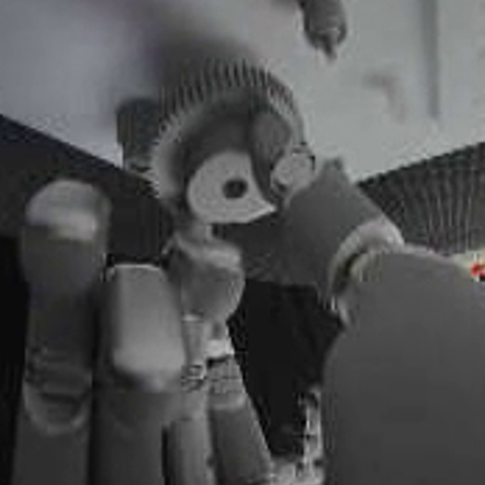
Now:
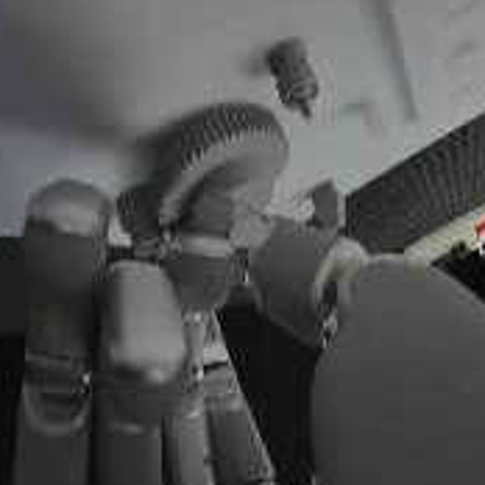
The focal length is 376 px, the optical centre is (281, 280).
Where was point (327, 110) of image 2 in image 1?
[350, 72]
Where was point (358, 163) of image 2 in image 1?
[371, 149]
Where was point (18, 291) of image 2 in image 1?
[3, 187]
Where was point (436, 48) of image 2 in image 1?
[472, 37]
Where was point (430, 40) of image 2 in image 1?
[468, 25]
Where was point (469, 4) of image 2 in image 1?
out of view
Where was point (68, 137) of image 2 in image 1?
[80, 15]
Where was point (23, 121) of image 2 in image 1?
out of view
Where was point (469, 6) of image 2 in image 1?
out of view
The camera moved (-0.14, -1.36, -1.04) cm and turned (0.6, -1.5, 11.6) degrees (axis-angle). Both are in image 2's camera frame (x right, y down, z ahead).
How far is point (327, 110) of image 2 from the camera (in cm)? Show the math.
Same point in image 1: (350, 72)
Lens distortion: too large to triangulate
Estimated depth ≈ 16.1 cm
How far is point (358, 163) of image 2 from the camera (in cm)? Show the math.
Same point in image 1: (371, 149)
Lens distortion: too large to triangulate
Estimated depth ≈ 23.1 cm
